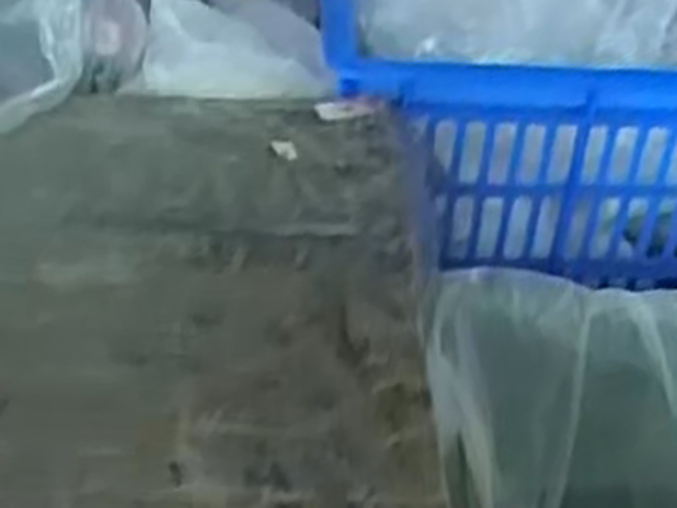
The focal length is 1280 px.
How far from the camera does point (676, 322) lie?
2.649ft

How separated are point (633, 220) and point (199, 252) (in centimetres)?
34.2

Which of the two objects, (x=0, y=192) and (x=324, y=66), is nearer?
(x=0, y=192)

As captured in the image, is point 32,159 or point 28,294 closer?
point 28,294

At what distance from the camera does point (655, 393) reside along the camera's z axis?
828 mm

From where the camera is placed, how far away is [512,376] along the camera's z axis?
80.7cm

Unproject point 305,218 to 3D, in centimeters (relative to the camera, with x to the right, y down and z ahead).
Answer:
(-1.8, -1.9, 68.5)

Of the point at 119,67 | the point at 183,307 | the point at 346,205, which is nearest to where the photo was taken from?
the point at 183,307

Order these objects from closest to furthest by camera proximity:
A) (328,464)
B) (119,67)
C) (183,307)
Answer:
(328,464), (183,307), (119,67)

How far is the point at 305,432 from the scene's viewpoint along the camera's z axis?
56.1 cm

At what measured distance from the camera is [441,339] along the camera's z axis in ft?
2.65

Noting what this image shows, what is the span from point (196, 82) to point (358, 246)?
6.75 inches

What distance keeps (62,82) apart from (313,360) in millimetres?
183

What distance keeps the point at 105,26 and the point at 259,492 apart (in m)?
0.35

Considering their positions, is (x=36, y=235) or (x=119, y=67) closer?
(x=36, y=235)

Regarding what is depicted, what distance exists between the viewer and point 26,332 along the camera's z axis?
612mm

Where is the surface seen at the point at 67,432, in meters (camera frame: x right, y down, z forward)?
(-0.119, 0.079, 0.553)

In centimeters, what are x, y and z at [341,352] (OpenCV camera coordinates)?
(0.1, 4.6, 60.7)

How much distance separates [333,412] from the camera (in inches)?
22.51

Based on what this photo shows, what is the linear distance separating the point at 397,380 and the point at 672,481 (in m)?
0.33

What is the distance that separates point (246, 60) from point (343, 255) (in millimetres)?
165

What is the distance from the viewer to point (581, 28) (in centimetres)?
83.4

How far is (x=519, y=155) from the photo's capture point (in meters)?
0.83
